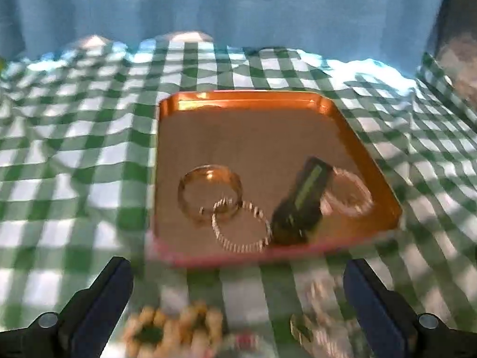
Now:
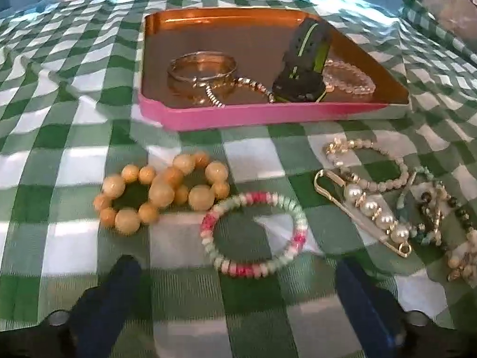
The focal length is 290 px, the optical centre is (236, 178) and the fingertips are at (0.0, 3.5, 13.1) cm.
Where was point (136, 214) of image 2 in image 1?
[152, 353]
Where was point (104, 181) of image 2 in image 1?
[127, 320]
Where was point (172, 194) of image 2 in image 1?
[179, 339]
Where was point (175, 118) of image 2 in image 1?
[183, 263]
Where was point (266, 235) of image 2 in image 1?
out of view
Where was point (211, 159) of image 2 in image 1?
[210, 306]
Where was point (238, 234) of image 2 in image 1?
out of view
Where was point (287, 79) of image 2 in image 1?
[283, 221]
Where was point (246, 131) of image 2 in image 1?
[242, 271]
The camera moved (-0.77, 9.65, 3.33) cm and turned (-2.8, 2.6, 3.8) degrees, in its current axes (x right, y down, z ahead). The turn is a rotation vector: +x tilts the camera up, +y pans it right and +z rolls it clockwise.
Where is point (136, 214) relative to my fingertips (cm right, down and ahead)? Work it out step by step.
Same point in image 1: (152, 353)
Lens distortion: too large to triangulate
Estimated depth ~ 13.7 cm
Right of the camera ~ -5.0 cm
Down from the camera ~ 1.8 cm
Offset = (right, down, depth) - fingertips = (-5.0, 1.8, 13.7) - (0.0, 3.5, 13.1) = (-5.0, -1.7, 0.6) cm
If I closed now, would that point be between the fingertips? maybe
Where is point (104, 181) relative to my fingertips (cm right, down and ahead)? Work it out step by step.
Same point in image 1: (127, 320)
Lens distortion: too large to triangulate
Estimated depth ~ 14.7 cm
Right of the camera ~ -7.2 cm
Down from the camera ~ 0.1 cm
Offset = (right, down, depth) - fingertips = (-7.2, 0.1, 14.7) - (0.0, 3.5, 13.1) = (-7.2, -3.4, 1.6) cm
If I closed now, would that point be between the fingertips? no
